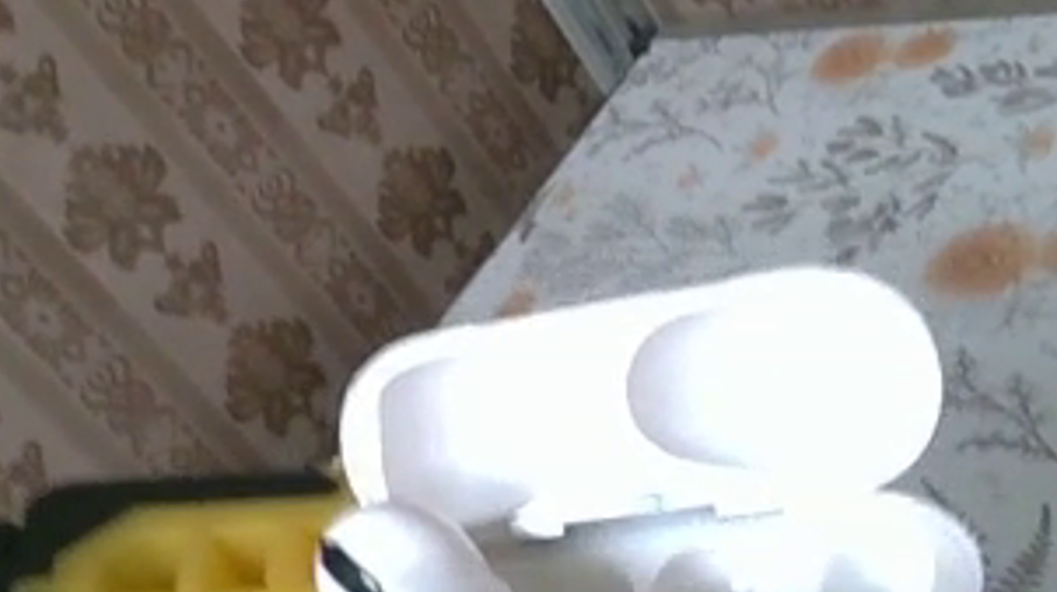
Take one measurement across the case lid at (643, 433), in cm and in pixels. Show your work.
True size ≈ 2.0 cm
Endpoints: (621, 299), (656, 510)
Apparent size = √((656 - 621)² + (510 - 299)²) = 214 px
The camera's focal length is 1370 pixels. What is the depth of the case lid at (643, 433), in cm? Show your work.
Distance from the camera = focal length × true size / apparent size = 1370 × 2.0 / 214 = 12.8 cm
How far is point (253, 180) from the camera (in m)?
0.76
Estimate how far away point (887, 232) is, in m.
0.59
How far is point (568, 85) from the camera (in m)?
0.89
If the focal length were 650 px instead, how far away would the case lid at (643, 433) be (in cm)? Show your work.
Distance from the camera = focal length × true size / apparent size = 650 × 2.0 / 214 = 6.1 cm
